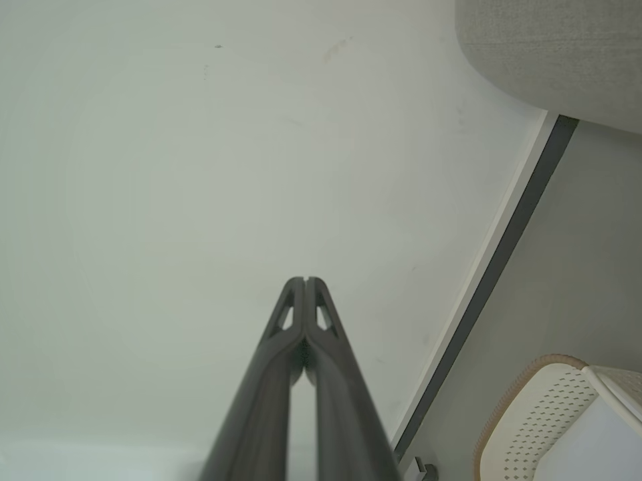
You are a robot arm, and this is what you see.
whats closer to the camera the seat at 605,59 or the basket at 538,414 The seat is in front.
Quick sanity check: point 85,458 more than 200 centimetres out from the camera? no
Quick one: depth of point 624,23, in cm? Maybe 17.9 centimetres.
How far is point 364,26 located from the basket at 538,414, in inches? Approximately 24.0 inches.
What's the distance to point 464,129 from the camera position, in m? 0.555 metres or so.
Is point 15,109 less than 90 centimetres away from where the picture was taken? yes
